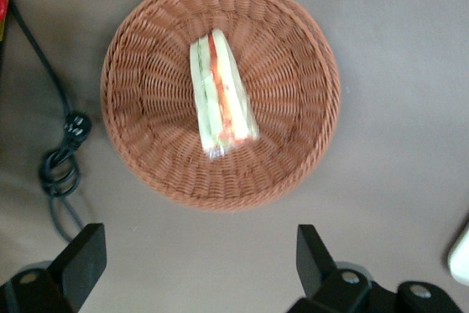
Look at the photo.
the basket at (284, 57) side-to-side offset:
8.7 cm right.
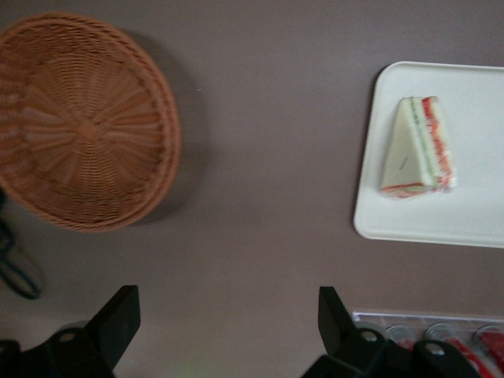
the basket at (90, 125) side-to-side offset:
23.0 cm left.
